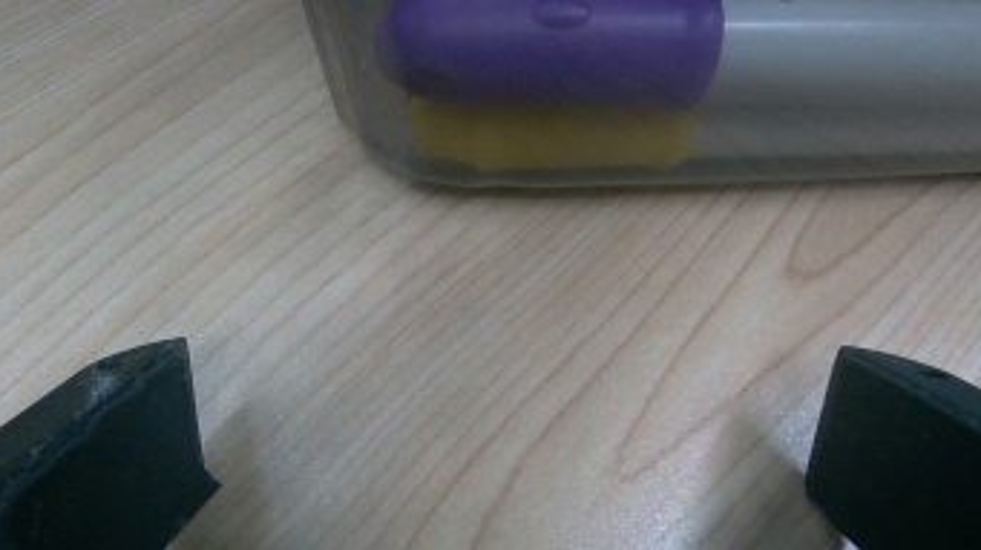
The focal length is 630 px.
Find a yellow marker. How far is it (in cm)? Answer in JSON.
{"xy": [499, 136], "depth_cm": 10.5}
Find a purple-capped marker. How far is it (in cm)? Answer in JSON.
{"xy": [470, 50], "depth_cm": 8.6}
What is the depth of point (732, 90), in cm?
9.8
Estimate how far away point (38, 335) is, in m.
0.106
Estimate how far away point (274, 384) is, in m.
0.104
